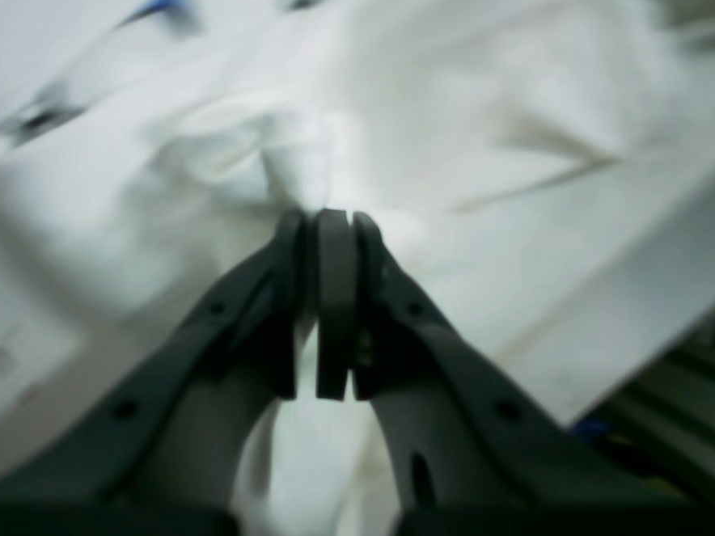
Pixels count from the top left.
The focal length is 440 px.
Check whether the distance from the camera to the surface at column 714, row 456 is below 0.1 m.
No
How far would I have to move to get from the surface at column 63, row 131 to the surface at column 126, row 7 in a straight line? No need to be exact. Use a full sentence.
The direct distance between the surface at column 63, row 131 and the surface at column 126, row 7 works out to 0.05 m.
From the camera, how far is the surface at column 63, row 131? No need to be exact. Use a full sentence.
The surface at column 63, row 131 sits 0.14 m from the camera.
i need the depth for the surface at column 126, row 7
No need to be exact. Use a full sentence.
Relative to the camera, the surface at column 126, row 7 sits at a depth of 0.13 m.
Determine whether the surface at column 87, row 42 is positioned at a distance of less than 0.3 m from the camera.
Yes
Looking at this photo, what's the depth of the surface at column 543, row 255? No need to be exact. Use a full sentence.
The surface at column 543, row 255 lies at roughly 0.18 m from the camera.
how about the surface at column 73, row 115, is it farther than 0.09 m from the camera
Yes
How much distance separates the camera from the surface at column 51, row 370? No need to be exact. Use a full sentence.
The distance between the lens and the surface at column 51, row 370 is 0.15 m.
